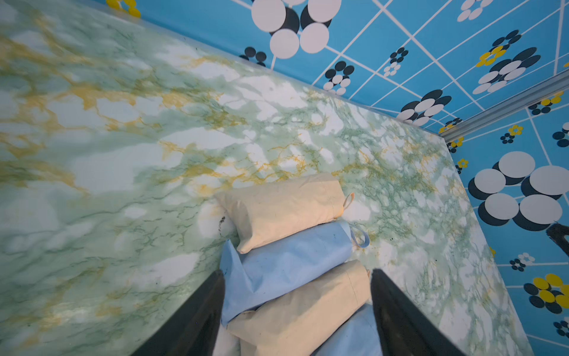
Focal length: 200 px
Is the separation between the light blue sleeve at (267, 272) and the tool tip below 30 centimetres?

Yes.

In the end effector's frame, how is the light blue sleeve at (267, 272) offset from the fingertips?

2.5 centimetres to the left / 9.1 centimetres down / 7.3 centimetres forward.

